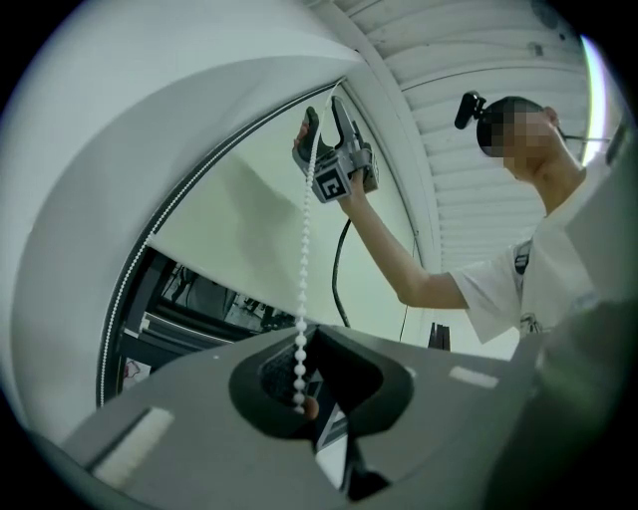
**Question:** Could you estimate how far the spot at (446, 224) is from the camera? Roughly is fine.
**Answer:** Estimated at 157cm.

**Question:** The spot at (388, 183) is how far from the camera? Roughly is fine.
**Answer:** Estimated at 95cm.

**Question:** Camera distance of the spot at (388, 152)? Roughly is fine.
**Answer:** Depth: 92cm.

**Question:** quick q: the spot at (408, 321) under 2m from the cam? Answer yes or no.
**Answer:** yes

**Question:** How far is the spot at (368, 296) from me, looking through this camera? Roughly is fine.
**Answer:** Maybe 63cm.

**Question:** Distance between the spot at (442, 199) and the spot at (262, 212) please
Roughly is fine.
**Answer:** Looks like 188cm.

